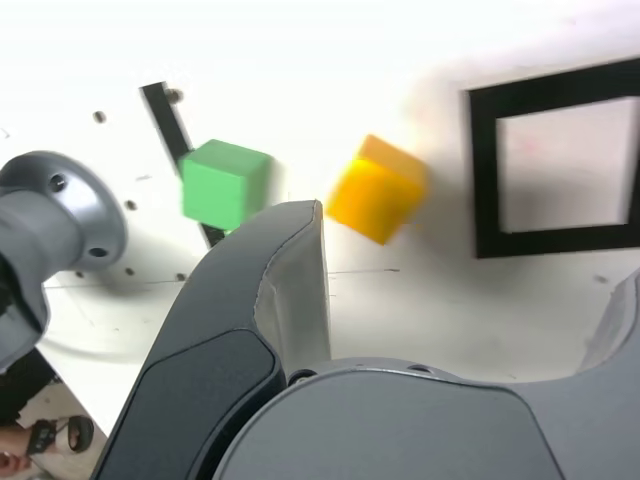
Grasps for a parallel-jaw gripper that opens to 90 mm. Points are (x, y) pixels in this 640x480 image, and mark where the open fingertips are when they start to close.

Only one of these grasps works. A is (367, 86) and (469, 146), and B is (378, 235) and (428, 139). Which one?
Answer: B

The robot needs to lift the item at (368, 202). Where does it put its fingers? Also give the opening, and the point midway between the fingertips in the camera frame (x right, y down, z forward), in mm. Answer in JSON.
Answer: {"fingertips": [[331, 153], [424, 206]], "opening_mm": 62, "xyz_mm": [36, -35, 228]}

